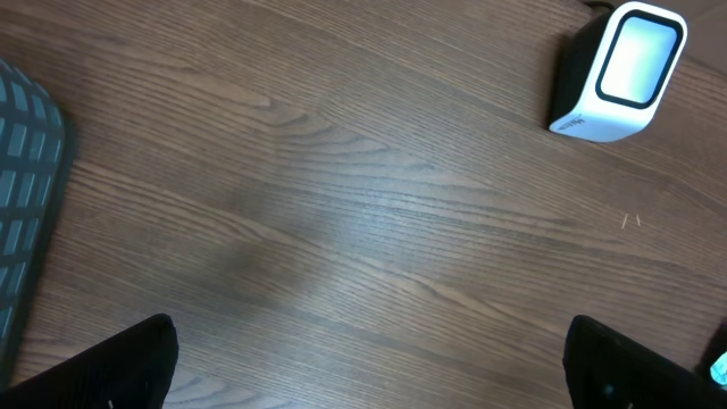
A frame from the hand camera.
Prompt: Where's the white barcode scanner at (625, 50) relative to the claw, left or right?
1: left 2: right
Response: 2

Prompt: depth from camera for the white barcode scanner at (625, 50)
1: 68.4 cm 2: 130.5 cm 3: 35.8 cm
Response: 3

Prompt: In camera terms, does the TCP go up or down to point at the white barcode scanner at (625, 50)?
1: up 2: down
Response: 1

